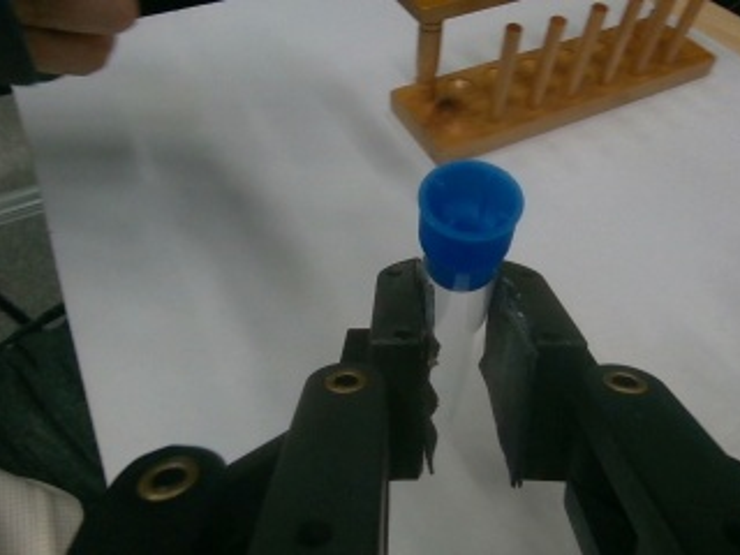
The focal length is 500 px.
the wooden peg rack seen at (546, 86) distance from viewpoint = 33 centimetres.
nearest pick (the point at (142, 183), the blue-capped tube seen at (468, 225)) = The blue-capped tube seen at (468, 225).
the point at (10, 163) distance to camera = 125 centimetres.
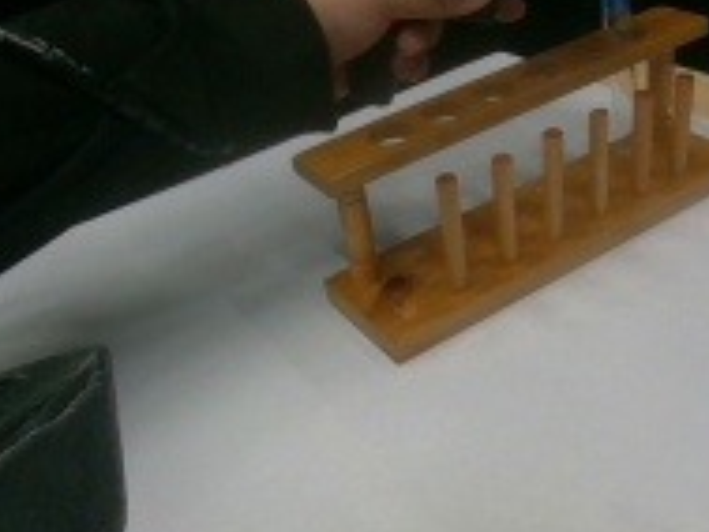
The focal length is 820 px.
the point at (425, 447) distance from viewpoint = 33 centimetres.
nearest pick (the point at (508, 522), the point at (103, 294)) = The point at (508, 522).
the point at (692, 316) distance to camera = 36 centimetres.
